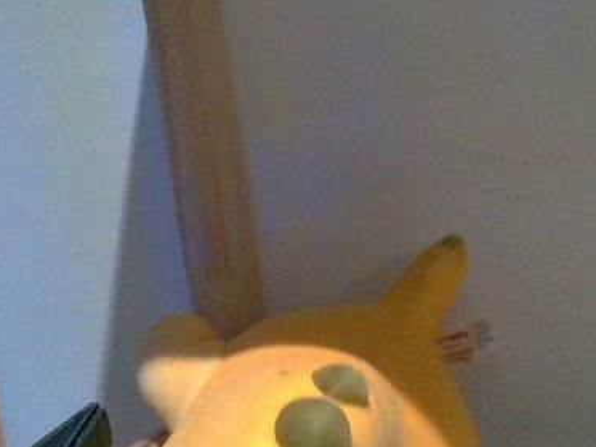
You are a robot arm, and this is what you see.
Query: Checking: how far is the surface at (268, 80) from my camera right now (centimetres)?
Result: 41.4 centimetres.
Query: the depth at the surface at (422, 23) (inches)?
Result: 15.0 inches.
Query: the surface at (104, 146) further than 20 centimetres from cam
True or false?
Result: True.
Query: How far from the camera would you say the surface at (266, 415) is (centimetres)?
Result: 20.0 centimetres.
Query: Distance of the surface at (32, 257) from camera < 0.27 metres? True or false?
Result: False.
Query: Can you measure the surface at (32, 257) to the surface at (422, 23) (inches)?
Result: 13.6 inches.
